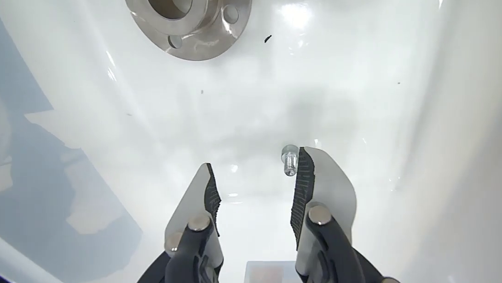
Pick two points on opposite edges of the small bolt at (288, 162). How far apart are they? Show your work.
Physical size ≈ 2.1 cm
Opposite edges: (287, 176), (291, 144)
Size in pixels = √((291 − 287)² + (176 − 144)²) = 32 px
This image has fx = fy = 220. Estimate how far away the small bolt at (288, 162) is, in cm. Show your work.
Distance from the camera = focal length × physical size / size in pixels = 220 × 2.1 / 32 = 14.4 cm
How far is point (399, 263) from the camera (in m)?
0.242
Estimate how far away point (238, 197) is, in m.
0.184
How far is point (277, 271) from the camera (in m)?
0.139
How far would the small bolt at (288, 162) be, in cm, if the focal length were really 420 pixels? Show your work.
Distance from the camera = focal length × physical size / size in pixels = 420 × 2.1 / 32 = 27.6 cm
